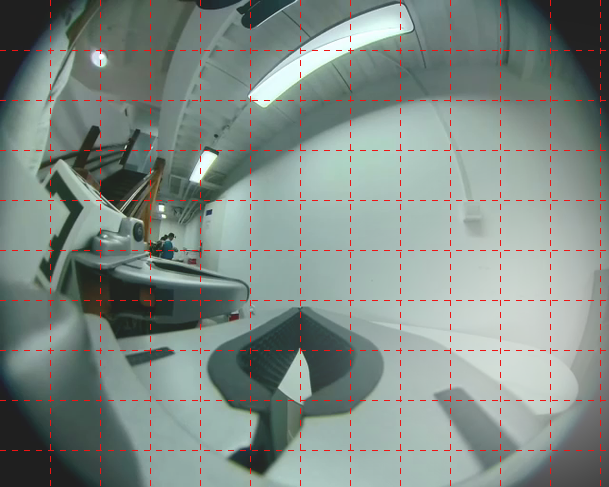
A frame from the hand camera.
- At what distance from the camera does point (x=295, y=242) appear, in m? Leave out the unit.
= 1.16
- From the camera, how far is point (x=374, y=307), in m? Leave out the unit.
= 0.71
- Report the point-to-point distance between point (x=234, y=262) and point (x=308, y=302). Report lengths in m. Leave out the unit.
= 1.35
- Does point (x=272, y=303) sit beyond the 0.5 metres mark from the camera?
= Yes
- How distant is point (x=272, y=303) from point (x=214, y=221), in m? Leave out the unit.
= 2.27
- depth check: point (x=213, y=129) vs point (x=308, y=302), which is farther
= point (x=213, y=129)
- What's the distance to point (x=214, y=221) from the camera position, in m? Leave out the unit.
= 2.63
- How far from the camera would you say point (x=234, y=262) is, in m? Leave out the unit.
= 1.89
